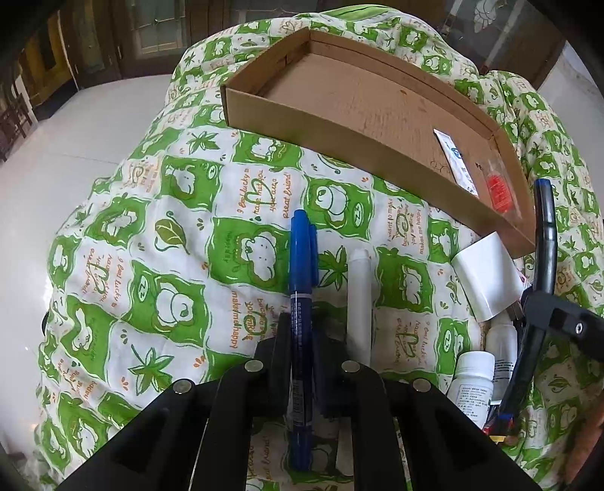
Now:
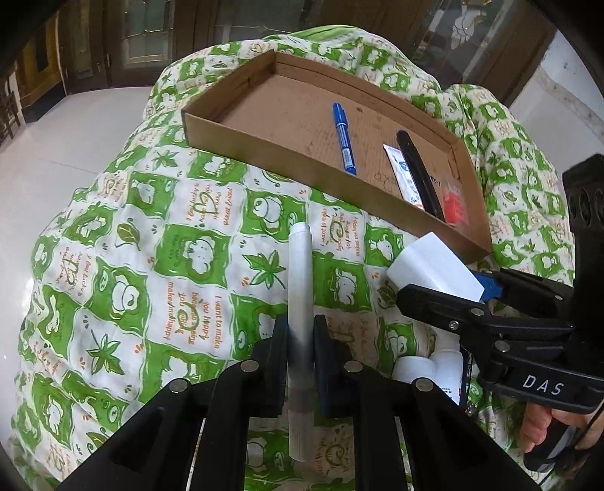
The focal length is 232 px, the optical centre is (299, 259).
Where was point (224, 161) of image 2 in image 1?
[273, 143]
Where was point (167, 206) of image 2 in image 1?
[213, 195]
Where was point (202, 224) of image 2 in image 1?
[258, 217]
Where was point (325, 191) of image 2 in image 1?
[386, 179]
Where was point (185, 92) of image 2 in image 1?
[212, 73]
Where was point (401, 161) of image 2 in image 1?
[453, 148]
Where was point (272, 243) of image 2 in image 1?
[338, 238]
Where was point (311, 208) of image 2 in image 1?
[376, 198]
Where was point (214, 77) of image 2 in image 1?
[244, 56]
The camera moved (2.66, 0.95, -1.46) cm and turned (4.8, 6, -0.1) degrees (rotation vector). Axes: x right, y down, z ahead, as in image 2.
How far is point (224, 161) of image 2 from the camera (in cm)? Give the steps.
Same point in image 1: (273, 143)
Lens distortion: too large to triangulate
Depth ≈ 16.7 cm
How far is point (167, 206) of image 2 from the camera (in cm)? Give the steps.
Same point in image 1: (213, 195)
Lens distortion: too large to triangulate
Depth ≈ 13.6 cm
